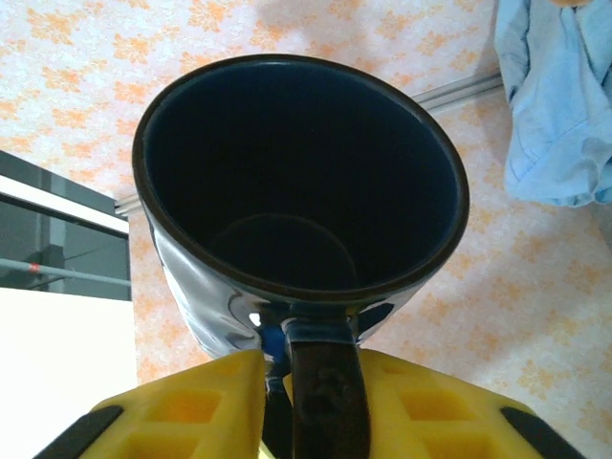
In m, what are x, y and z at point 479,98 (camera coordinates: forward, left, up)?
(0.761, -0.348, 0.261)

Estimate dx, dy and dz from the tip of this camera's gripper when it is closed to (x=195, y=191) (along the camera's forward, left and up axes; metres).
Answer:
(0.043, 0.042, 0.048)

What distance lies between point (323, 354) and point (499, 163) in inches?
29.45

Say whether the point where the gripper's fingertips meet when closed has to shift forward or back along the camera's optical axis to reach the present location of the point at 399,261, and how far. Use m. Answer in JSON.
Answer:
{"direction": "forward", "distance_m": 0.038}

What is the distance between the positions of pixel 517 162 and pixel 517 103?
78mm

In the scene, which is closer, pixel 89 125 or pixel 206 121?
pixel 206 121

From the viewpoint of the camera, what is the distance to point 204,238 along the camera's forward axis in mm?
150

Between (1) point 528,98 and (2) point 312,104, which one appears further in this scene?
(1) point 528,98

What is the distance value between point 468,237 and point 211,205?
2.105 ft

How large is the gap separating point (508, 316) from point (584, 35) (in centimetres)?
43.8

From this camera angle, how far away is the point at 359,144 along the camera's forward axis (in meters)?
0.140

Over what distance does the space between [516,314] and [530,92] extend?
0.369 m

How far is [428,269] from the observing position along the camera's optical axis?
0.273 feet

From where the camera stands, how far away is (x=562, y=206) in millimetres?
617

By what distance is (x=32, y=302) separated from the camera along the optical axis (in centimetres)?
177.9

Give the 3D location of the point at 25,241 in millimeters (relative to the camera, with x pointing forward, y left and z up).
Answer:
(2282, 1755, -93)

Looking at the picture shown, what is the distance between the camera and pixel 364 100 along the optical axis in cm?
12.8

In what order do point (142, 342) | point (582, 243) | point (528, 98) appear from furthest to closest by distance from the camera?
1. point (142, 342)
2. point (582, 243)
3. point (528, 98)

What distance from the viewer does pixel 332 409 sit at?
0.070m

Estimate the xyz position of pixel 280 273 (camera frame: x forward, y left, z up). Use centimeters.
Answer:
(15.7, 1.2, -2.0)

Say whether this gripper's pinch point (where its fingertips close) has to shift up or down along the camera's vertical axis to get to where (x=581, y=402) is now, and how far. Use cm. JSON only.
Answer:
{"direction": "down", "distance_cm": 24.0}

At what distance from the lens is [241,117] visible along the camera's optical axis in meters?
0.132

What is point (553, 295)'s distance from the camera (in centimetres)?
63.0

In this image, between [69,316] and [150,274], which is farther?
[69,316]

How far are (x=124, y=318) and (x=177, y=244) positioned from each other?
8.042ft

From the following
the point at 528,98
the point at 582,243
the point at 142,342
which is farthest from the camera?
the point at 142,342

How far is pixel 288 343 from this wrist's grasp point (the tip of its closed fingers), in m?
0.014
